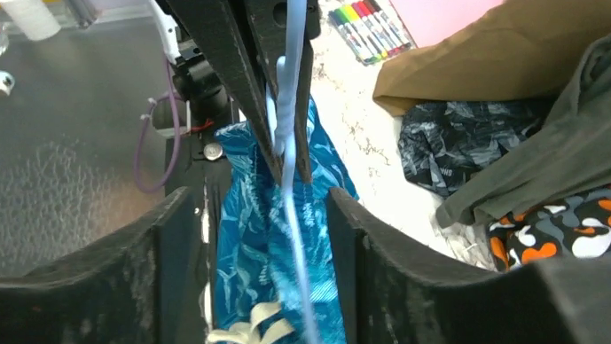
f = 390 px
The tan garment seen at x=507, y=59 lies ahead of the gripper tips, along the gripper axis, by 283 millimetres.
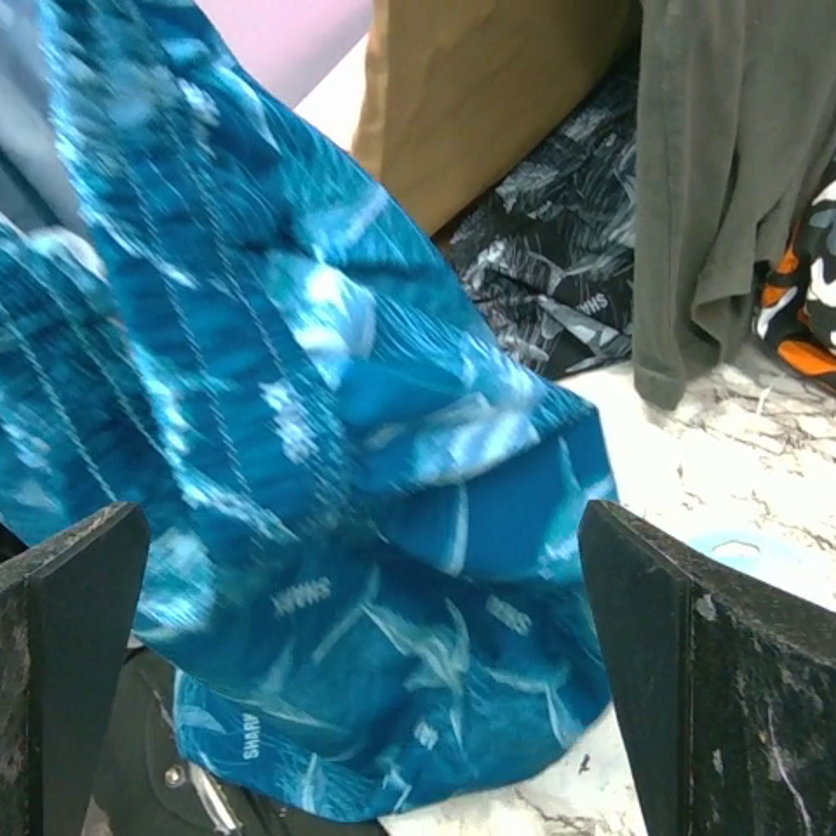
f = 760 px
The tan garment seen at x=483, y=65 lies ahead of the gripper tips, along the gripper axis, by 324 millimetres.
